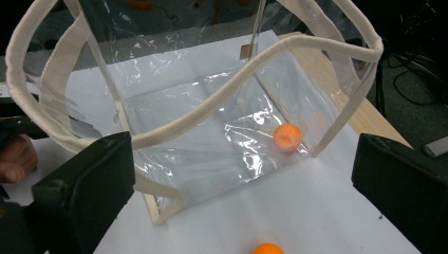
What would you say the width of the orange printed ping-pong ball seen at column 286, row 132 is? 0.036 m.
